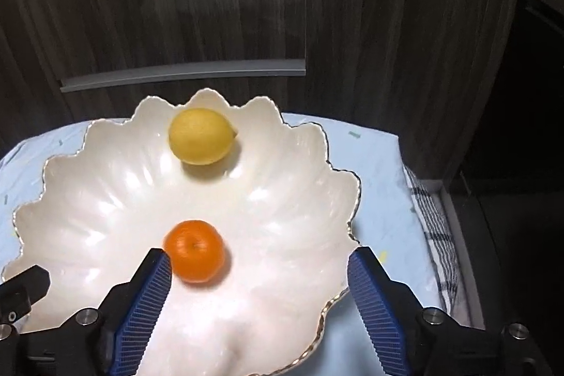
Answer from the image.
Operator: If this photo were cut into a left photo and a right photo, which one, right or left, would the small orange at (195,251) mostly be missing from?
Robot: right
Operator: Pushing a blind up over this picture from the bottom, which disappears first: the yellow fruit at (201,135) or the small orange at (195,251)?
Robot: the small orange
